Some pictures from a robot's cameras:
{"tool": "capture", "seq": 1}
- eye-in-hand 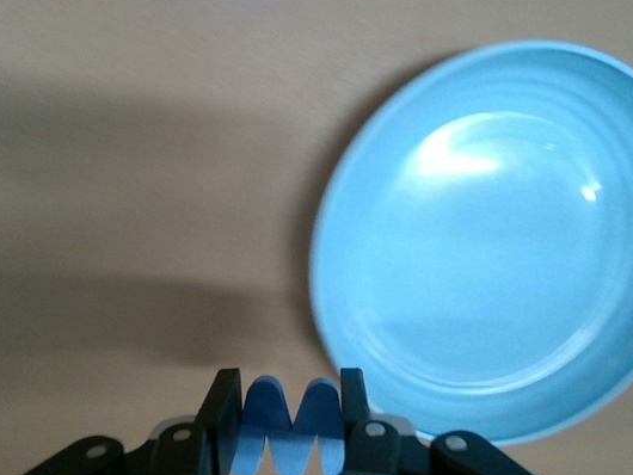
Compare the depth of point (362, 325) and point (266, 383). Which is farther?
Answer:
Point (362, 325)
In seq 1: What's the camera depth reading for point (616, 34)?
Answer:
Approx. 218 millimeters
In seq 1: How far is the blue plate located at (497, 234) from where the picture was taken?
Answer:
Approx. 225 millimeters
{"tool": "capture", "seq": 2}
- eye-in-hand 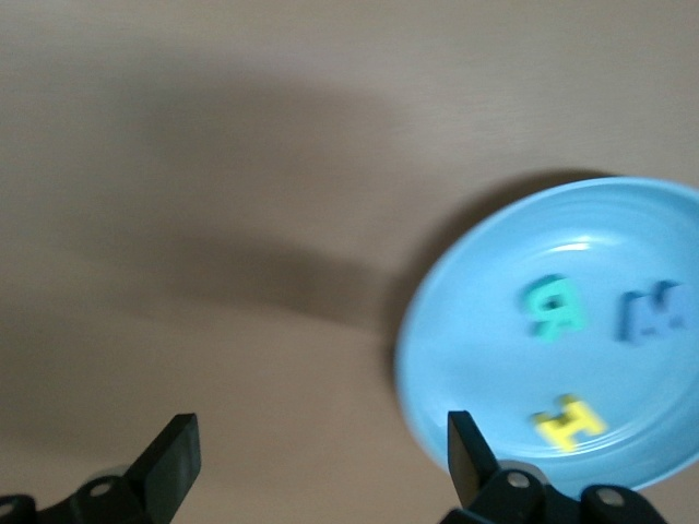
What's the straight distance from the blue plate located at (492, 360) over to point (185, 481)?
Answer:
Approx. 169 millimeters
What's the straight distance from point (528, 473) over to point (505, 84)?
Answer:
Approx. 170 millimeters
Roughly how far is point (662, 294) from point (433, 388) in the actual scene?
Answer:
Approx. 133 millimeters
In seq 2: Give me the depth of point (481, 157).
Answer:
Approx. 211 millimeters
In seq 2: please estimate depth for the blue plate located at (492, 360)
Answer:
Approx. 239 millimeters
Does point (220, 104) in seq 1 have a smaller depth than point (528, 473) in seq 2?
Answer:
No
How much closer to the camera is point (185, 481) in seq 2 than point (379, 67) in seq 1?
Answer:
67 millimeters
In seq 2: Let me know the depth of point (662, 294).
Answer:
Approx. 225 millimeters
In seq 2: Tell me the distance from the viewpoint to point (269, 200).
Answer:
Approx. 220 millimeters
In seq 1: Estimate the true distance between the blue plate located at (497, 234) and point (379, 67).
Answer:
Approx. 98 millimeters
